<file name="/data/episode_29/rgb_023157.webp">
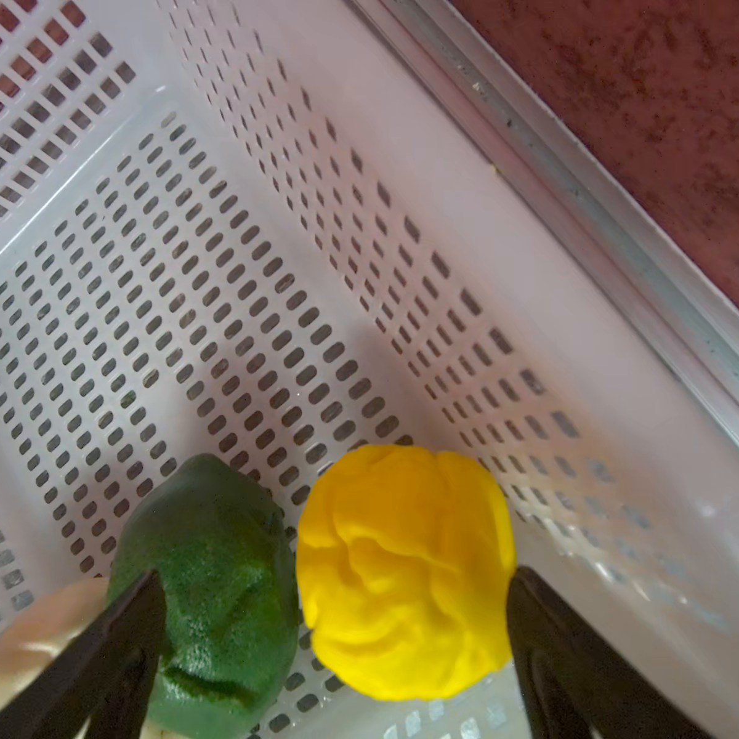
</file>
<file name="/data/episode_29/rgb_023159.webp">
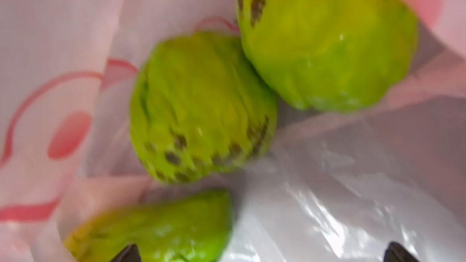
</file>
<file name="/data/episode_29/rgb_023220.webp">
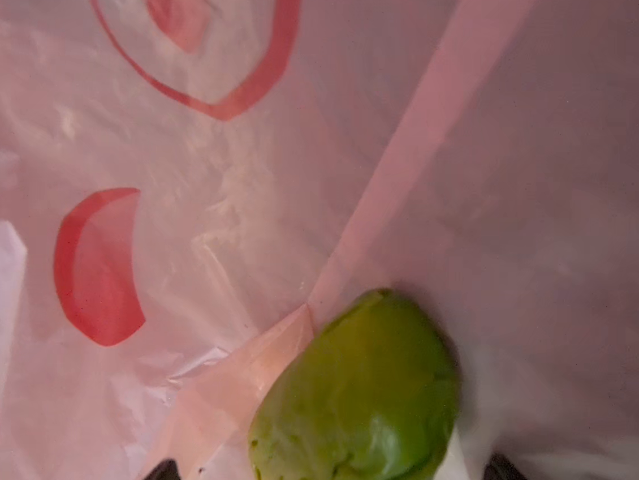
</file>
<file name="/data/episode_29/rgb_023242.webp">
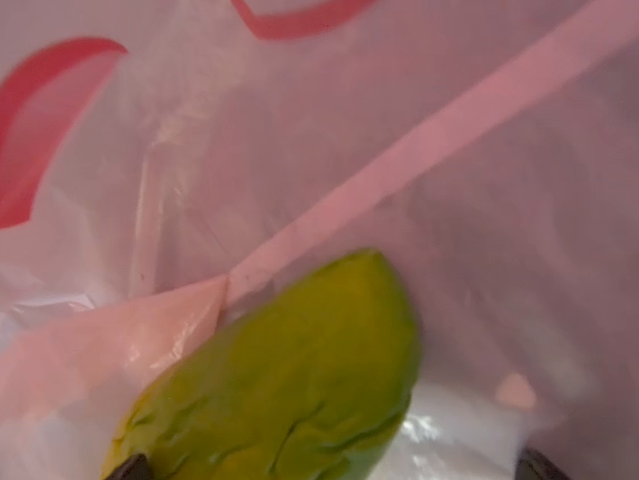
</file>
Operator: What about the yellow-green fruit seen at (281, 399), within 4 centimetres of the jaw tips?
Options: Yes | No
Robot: Yes
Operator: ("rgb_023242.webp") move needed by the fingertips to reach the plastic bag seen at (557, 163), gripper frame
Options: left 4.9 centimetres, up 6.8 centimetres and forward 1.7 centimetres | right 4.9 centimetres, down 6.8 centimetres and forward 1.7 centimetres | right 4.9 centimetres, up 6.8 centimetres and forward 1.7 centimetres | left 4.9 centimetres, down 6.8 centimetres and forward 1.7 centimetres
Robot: right 4.9 centimetres, up 6.8 centimetres and forward 1.7 centimetres
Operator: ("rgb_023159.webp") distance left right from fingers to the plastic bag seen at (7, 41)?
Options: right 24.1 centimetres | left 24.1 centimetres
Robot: left 24.1 centimetres
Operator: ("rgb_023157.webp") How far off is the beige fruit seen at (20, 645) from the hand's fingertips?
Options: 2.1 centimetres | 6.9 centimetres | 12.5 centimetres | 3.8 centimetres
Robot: 12.5 centimetres
